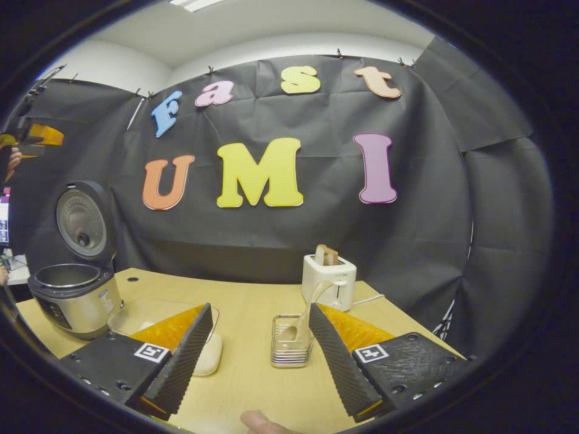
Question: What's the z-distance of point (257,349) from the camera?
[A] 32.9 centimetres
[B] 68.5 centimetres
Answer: A

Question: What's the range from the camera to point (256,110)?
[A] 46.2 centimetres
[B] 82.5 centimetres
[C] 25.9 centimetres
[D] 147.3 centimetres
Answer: B

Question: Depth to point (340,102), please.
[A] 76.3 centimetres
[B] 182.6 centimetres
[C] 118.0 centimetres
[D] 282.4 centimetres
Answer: A

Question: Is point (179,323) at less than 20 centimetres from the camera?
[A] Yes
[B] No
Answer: A

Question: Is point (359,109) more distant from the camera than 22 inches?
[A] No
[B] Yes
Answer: B

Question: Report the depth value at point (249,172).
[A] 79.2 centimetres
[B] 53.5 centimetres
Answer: A

